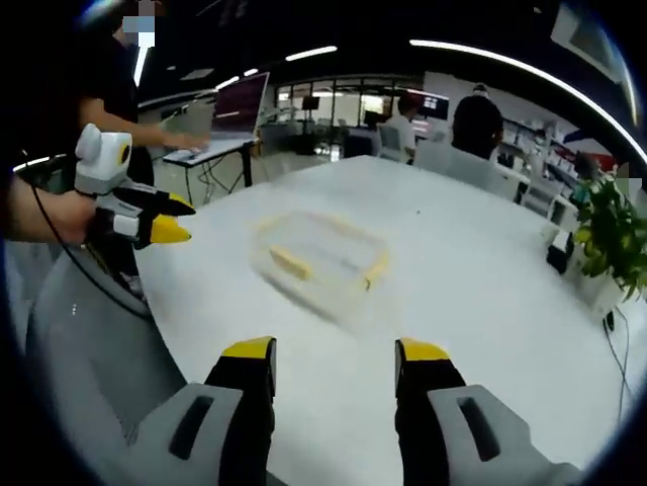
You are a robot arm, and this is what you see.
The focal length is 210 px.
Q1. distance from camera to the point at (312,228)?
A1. 441mm

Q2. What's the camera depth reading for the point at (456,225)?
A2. 486mm

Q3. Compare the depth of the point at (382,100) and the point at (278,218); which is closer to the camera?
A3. the point at (278,218)

